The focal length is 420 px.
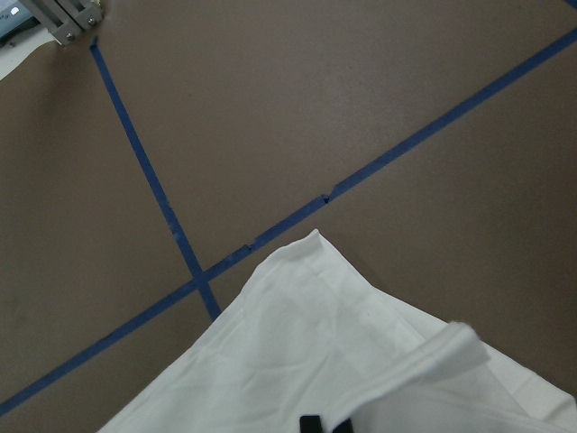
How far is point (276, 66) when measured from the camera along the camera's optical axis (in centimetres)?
41.6

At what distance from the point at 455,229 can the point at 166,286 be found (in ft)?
0.780

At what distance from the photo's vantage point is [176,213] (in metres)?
0.382

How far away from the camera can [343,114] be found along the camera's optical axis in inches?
14.59

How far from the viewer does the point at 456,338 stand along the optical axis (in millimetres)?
259

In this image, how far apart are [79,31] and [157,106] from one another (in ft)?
0.580

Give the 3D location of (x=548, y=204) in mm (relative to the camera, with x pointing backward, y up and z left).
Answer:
(-294, 8, -183)

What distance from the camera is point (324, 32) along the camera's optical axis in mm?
415

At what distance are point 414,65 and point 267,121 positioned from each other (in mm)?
141

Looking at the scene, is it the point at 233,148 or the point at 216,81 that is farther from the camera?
the point at 216,81

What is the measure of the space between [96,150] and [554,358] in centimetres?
44.3

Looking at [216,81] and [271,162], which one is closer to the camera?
[271,162]

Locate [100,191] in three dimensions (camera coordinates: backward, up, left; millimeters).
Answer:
(-419, 24, 190)

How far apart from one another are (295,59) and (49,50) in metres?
0.341

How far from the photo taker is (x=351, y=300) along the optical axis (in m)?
0.305

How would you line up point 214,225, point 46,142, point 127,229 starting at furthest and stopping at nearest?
point 46,142
point 127,229
point 214,225

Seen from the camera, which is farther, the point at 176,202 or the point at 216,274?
the point at 176,202

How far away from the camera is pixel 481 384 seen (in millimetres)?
255

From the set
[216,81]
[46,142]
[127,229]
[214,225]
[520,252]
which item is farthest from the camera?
[46,142]

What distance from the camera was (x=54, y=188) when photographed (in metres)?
0.440

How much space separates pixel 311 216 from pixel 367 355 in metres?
0.115

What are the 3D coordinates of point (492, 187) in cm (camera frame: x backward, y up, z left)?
(-30.9, 2.1, -15.1)

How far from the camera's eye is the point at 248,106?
0.406 meters
